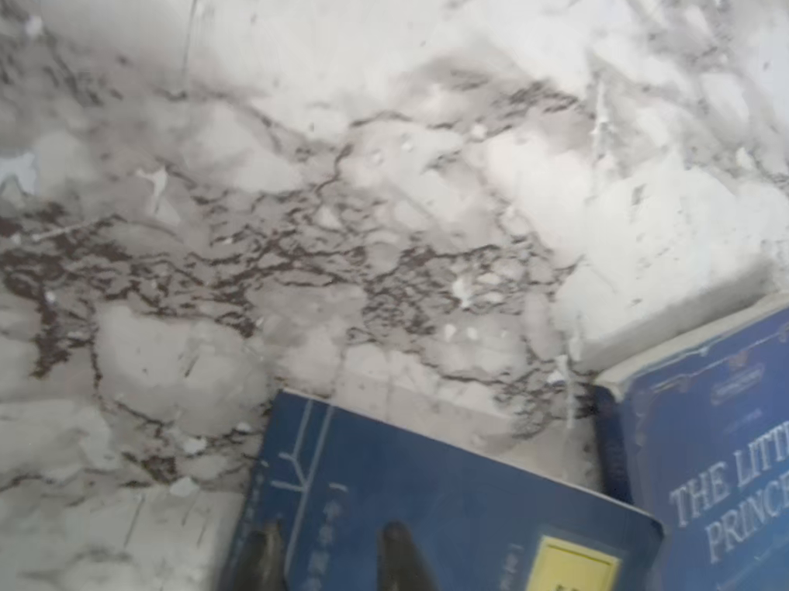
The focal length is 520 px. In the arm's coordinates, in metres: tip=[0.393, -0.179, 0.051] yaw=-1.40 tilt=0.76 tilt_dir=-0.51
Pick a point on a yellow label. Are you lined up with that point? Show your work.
Yellow label: at (569, 582)
Spot straight below the gripper: (255, 495)
Error right in the picture ≈ 0.095 m
Error up in the picture ≈ -0.037 m
Picture right, in the arm's axes = (cos(yaw), sin(yaw)) = (cos(-1.40), sin(-1.40)) = (0.170, -0.985)
Picture up, in the arm's axes = (-sin(yaw), cos(yaw)) = (0.985, 0.170)
Move = error right × picture right + error up × picture up = 0.095 × (0.170, -0.985) + (-0.037) × (0.985, 0.170) = (-0.020, -0.100) m
Target = tip + move = (0.393, -0.179) + (-0.020, -0.100) = (0.373, -0.279) m
Distance to move = √((-0.020)² + (-0.100)²) = 0.102 m
Lined up (within 0.02 m)? 0.102 ≥ 0.02, so no
